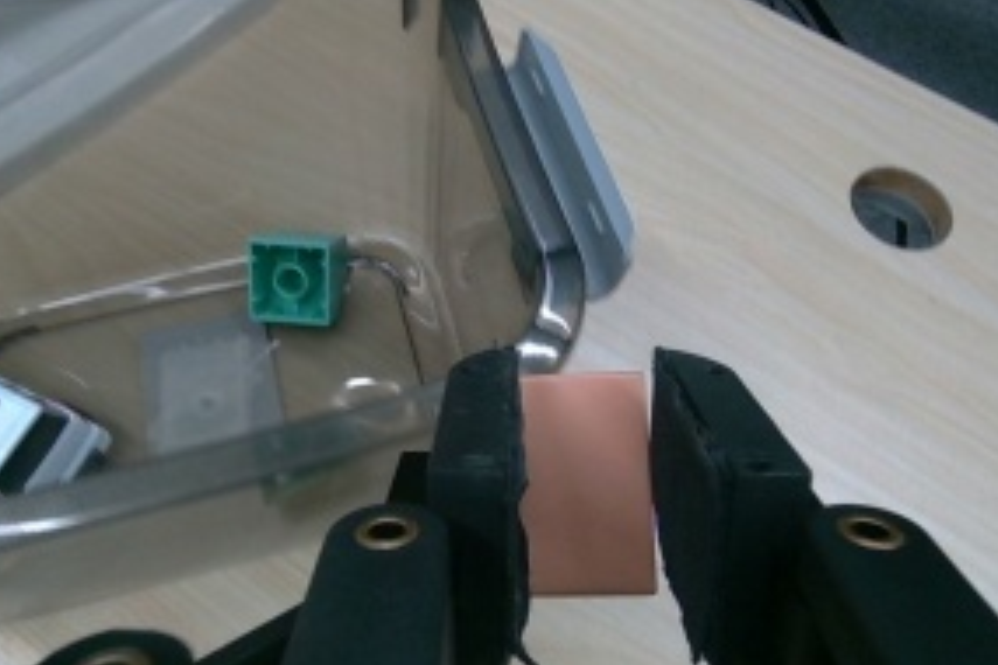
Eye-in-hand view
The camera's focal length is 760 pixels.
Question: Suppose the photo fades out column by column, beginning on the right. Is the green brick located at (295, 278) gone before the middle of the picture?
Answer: No

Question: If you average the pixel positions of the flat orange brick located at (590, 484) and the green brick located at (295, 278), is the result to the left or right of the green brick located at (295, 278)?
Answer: Right

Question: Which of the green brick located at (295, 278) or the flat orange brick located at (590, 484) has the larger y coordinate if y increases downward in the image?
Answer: The flat orange brick

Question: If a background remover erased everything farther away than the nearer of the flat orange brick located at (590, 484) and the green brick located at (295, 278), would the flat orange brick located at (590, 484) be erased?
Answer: No

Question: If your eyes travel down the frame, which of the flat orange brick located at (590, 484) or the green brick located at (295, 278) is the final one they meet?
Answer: The flat orange brick

